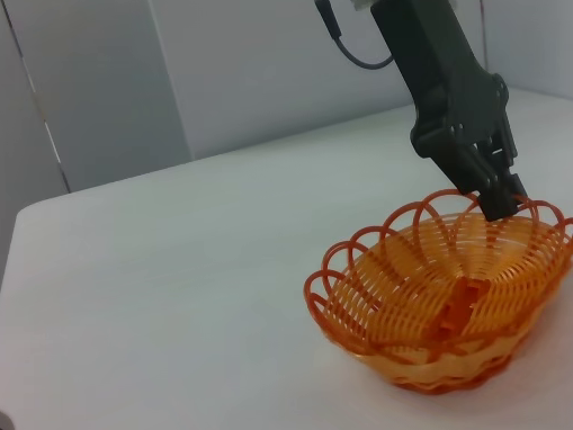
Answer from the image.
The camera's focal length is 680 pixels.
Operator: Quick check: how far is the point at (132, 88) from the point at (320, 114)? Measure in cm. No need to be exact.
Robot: 40
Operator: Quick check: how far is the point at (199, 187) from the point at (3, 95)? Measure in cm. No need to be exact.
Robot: 53
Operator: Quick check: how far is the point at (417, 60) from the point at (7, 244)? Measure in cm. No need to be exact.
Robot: 95
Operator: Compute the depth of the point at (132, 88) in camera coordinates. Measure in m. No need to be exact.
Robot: 1.11
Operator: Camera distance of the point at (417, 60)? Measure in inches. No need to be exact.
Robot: 15
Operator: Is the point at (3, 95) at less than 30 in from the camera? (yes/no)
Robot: no
